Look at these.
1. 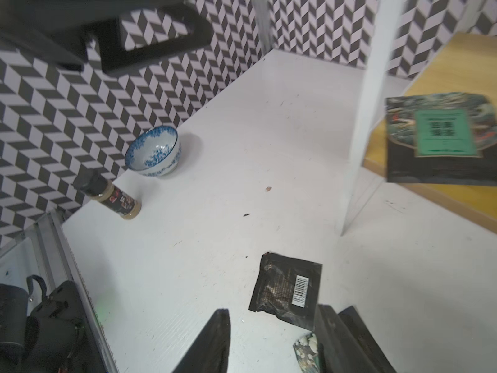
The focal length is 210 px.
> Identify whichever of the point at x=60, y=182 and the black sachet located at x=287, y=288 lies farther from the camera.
The farther one is the point at x=60, y=182.
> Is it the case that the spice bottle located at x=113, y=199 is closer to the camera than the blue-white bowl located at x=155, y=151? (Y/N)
Y
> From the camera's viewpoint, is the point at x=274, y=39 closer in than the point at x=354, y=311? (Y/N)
N
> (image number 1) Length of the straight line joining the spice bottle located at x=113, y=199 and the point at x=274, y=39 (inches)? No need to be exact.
About 24 inches apart.
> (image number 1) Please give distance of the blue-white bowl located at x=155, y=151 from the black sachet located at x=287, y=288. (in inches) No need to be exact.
The distance is about 15 inches.
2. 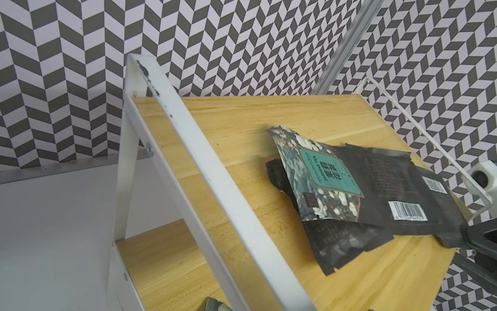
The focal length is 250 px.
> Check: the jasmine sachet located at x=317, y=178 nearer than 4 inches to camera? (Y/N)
N
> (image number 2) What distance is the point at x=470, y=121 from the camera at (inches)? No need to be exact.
The depth is 21 inches.
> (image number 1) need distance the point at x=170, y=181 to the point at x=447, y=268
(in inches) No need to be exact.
They're about 18 inches apart.
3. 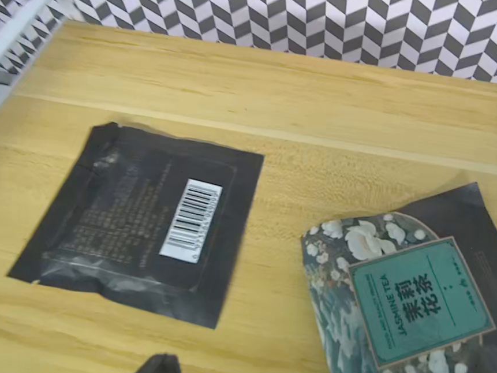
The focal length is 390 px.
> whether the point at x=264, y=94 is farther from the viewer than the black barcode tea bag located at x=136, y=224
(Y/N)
Y
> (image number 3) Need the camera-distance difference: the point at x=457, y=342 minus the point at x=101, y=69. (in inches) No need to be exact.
Roughly -4 inches.
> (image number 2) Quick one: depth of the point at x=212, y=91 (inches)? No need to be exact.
Somewhere near 22 inches.
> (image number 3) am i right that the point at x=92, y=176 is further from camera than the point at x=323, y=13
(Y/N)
N
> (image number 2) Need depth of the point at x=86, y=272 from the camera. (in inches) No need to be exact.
Around 14 inches.
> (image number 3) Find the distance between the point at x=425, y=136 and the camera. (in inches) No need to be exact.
It's roughly 7 inches from the lens.
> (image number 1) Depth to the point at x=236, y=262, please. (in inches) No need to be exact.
It's roughly 12 inches from the lens.
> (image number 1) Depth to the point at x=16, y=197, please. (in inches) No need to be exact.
Around 17 inches.
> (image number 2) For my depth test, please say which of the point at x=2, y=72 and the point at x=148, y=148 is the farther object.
That would be the point at x=2, y=72.
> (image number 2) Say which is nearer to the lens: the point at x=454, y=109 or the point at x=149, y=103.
The point at x=149, y=103 is nearer.
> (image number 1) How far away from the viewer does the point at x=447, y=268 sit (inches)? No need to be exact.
I'd say 9 inches.
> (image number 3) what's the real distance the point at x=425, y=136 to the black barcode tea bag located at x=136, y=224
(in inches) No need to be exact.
Roughly 6 inches in a straight line.
